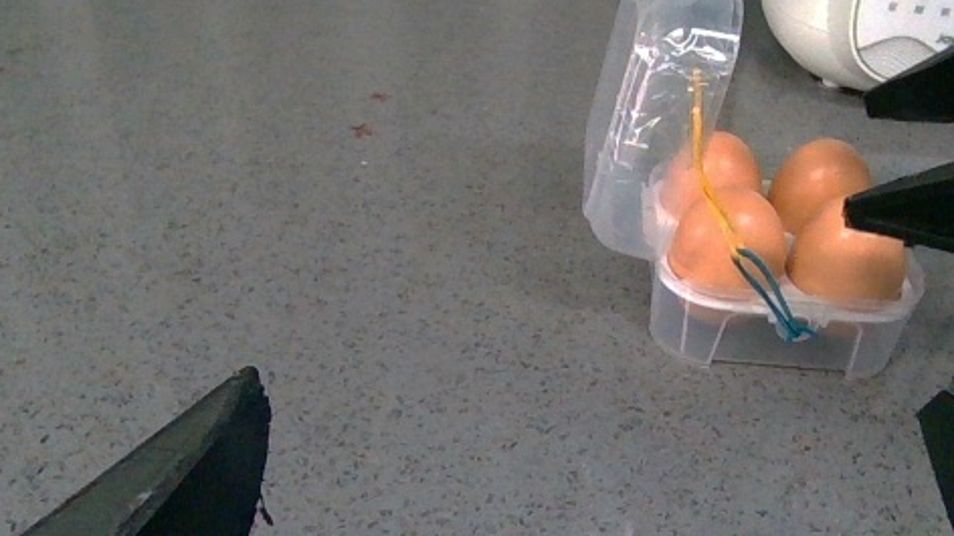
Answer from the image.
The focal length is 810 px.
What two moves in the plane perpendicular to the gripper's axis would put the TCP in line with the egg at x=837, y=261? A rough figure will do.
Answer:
Right: 105mm / down: 86mm
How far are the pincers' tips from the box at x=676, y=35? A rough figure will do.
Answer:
175mm
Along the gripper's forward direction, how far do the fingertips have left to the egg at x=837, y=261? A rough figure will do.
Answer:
168mm
